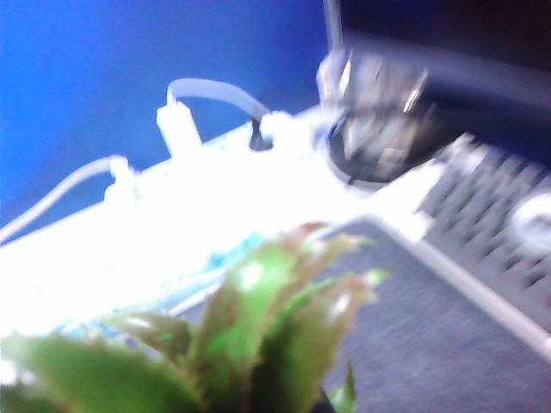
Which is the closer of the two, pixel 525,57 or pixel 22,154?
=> pixel 525,57
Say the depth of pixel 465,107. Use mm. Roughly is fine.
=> approximately 414 mm
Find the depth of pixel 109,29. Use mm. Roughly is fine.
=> approximately 449 mm
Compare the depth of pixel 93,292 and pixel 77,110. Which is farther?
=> pixel 77,110
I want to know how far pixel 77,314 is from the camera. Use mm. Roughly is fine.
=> approximately 329 mm
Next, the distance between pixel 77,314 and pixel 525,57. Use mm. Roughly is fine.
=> approximately 371 mm
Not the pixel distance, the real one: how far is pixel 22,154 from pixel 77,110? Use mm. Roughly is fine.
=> approximately 82 mm
